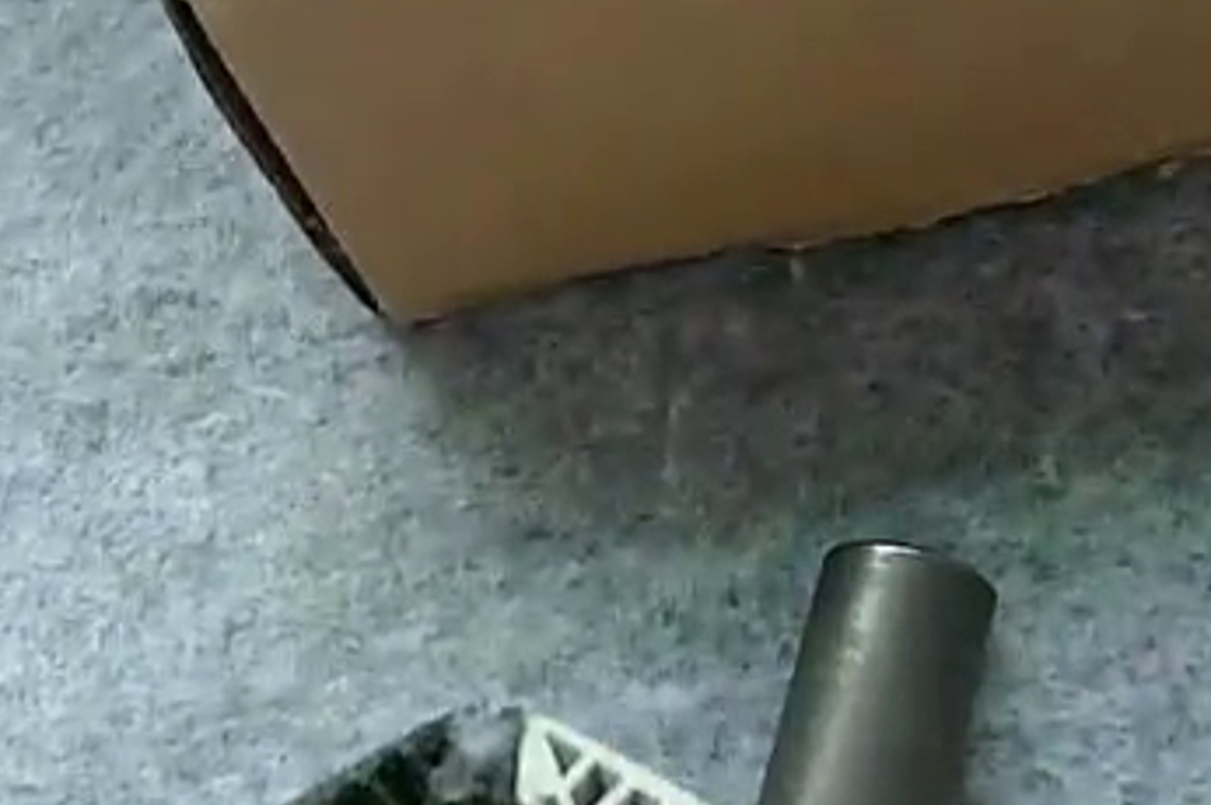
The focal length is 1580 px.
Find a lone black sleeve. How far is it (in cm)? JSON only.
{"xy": [883, 715], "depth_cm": 14.7}
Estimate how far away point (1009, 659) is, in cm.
15.6
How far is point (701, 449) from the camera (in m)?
0.168
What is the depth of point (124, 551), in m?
0.176
